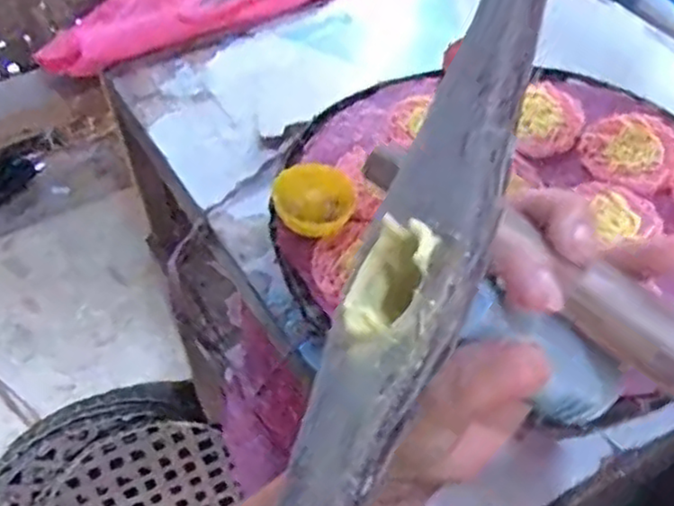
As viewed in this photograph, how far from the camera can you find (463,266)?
0.19m

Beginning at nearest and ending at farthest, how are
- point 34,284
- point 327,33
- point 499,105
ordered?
1. point 499,105
2. point 327,33
3. point 34,284

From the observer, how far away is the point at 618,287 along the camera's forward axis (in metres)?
0.22

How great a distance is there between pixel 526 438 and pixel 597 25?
1.649 feet

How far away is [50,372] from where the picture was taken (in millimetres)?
1065

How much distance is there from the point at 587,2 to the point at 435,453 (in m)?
0.66

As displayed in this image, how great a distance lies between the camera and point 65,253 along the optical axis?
0.96 m

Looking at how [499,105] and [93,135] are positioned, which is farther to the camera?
[93,135]

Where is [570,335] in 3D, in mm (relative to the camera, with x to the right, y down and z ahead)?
(76, 27, 225)

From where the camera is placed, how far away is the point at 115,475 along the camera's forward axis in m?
1.18

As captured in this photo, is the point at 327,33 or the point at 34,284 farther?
the point at 34,284

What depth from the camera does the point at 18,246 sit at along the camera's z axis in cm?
90.9

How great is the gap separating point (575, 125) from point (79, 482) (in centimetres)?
100.1

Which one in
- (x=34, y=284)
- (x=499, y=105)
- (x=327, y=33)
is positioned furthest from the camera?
(x=34, y=284)

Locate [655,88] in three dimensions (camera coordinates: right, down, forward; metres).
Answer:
(0.324, -0.163, 0.738)

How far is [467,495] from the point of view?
0.42m

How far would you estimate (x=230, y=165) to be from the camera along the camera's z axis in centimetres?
63.3

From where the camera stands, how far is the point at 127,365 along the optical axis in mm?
1161

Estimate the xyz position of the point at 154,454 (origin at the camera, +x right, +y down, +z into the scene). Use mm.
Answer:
(-328, 362, 1200)

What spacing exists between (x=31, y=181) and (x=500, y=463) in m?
0.78

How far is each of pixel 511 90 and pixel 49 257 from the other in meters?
0.86

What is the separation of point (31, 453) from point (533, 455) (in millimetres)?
958
